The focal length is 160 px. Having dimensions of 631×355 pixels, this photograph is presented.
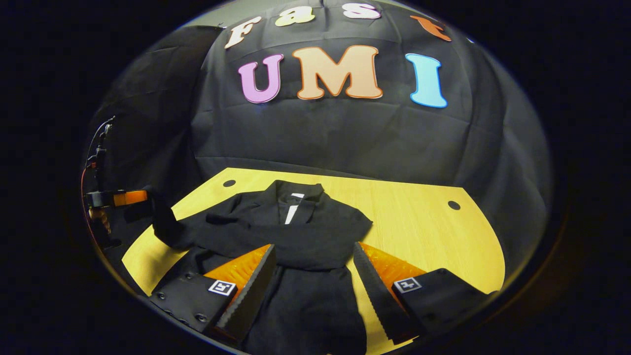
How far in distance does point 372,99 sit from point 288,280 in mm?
724

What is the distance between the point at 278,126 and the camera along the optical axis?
73.0 centimetres

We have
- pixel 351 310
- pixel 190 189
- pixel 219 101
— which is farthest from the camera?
pixel 190 189

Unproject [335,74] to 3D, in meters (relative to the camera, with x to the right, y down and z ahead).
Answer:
(0.095, -0.555, 0.495)

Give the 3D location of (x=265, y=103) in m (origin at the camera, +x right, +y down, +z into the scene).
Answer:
(-0.234, -0.509, 0.674)

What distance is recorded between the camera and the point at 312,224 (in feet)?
1.253

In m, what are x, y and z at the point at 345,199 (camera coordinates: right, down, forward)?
(0.100, 0.023, 0.485)

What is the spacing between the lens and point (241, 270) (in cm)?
9.4

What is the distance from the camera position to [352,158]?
69.7 cm

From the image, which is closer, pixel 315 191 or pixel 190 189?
pixel 315 191

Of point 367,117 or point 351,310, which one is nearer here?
point 351,310

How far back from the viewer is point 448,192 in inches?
18.85

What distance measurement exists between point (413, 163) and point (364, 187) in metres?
0.287

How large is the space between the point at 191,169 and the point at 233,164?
379 mm

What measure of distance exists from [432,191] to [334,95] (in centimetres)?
58.6

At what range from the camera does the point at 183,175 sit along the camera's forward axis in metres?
0.872

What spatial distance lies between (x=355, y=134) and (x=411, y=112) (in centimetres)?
27.8

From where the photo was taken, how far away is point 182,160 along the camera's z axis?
0.834 meters

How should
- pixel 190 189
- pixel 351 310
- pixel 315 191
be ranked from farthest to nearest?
1. pixel 190 189
2. pixel 315 191
3. pixel 351 310

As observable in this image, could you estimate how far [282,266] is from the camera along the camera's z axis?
278mm

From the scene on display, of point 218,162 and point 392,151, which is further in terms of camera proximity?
point 218,162

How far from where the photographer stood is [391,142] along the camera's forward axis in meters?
0.592

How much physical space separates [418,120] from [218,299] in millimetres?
761
